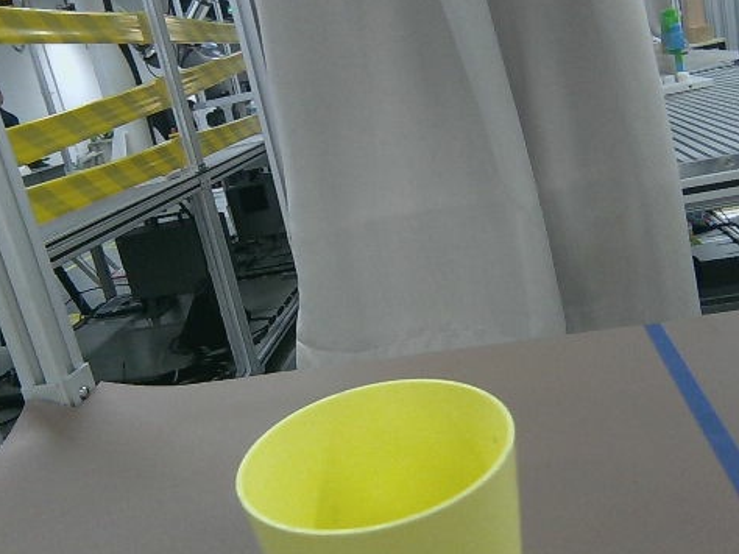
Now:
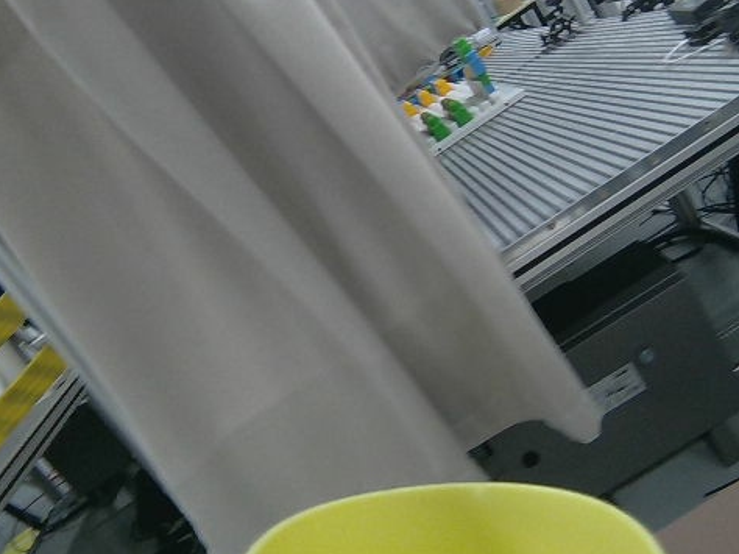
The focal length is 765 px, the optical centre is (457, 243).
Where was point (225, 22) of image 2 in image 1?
out of view
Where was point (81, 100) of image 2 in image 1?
out of view
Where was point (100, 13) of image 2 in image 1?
out of view
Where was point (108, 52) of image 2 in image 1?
out of view
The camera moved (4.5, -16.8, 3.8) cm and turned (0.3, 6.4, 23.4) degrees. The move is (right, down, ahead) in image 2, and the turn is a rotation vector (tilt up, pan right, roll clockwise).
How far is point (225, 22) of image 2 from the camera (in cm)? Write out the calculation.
Match in image 1: out of view, so can't triangulate
Depth: about 61.8 cm
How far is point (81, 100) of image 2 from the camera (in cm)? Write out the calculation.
Match in image 1: out of view, so can't triangulate
Depth: about 63.1 cm
